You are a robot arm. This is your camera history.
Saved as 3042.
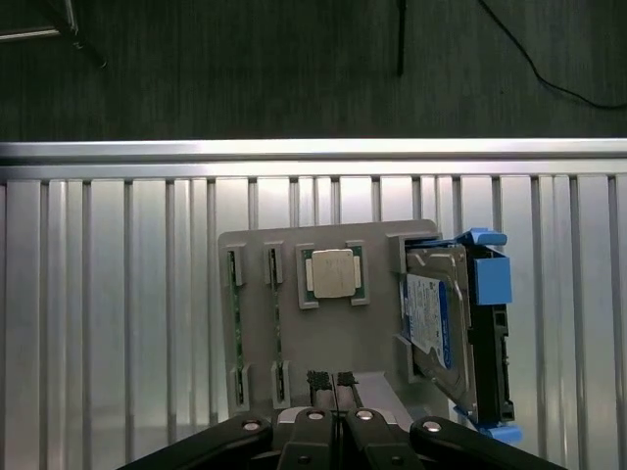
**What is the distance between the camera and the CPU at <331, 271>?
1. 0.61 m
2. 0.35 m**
2

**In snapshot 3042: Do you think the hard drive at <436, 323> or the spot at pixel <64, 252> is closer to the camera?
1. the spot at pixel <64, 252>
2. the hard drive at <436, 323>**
2

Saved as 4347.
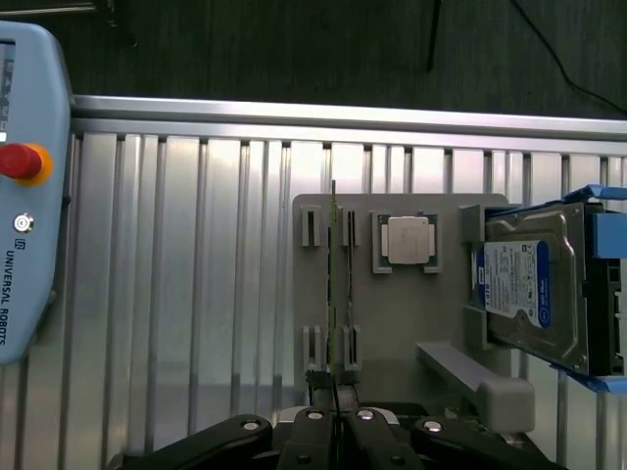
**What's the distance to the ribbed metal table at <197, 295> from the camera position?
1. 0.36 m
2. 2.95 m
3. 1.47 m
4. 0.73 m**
1

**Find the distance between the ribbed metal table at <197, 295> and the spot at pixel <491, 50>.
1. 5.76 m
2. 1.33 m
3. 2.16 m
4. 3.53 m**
2

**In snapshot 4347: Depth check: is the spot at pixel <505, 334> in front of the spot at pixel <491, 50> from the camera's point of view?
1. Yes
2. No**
1

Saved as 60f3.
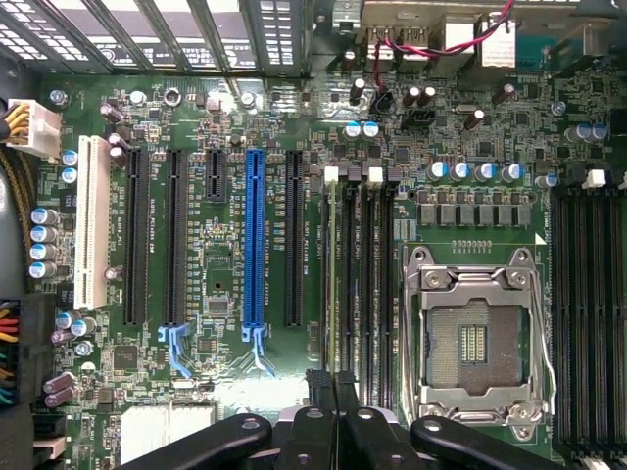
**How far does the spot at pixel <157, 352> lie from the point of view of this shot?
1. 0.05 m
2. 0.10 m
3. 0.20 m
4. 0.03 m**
3

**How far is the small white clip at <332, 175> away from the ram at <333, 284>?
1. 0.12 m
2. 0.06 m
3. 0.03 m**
2

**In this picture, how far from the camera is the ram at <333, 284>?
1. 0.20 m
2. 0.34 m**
1

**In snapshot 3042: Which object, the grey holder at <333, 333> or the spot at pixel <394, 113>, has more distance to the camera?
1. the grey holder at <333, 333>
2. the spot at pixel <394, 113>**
2

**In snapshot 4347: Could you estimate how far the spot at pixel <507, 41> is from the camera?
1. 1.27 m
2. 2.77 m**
1

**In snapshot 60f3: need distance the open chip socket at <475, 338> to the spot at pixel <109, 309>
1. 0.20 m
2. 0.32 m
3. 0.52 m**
1

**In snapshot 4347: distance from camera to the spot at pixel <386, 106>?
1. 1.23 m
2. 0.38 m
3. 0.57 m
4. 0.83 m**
1

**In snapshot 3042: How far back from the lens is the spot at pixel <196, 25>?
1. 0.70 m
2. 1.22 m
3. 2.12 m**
2

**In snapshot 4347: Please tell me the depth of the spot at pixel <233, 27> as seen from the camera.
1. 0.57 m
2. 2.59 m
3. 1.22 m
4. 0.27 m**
3

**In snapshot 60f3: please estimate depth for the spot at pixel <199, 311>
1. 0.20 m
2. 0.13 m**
1

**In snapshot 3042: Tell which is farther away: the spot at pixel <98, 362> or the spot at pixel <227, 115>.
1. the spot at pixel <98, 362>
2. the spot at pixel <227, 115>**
2

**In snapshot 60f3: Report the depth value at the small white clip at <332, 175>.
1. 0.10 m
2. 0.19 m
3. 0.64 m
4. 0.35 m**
2

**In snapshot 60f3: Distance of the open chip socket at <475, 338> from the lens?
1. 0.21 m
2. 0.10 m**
1

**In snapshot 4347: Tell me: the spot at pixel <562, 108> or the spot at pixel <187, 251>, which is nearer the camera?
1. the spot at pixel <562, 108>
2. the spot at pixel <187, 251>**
2

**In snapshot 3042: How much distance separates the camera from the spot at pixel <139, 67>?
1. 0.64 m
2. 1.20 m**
2

